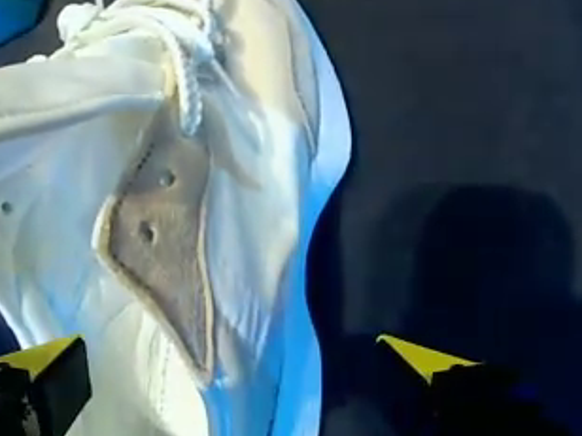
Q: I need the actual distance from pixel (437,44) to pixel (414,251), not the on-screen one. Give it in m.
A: A straight line from pixel (437,44) to pixel (414,251) would be 0.097 metres long.
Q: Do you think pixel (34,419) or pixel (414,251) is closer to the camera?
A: Out of pixel (34,419) and pixel (414,251), closest to the camera is pixel (34,419).
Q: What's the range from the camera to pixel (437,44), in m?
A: Pixel (437,44) lies at roughly 0.168 metres from the camera.
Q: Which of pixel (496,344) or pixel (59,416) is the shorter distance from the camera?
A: Out of pixel (496,344) and pixel (59,416), closest to the camera is pixel (59,416).
